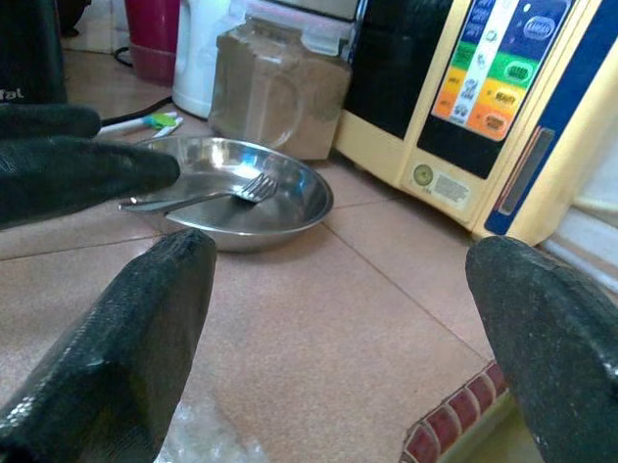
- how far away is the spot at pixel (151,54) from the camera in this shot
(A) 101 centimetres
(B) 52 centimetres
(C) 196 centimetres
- (B)
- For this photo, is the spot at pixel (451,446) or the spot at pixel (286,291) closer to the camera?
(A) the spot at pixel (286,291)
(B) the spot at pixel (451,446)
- (B)
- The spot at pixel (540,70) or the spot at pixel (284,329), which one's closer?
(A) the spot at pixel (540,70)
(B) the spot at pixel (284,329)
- (B)
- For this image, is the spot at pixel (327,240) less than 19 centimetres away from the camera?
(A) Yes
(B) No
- (B)
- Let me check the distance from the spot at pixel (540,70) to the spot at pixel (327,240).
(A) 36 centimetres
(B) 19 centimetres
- (B)
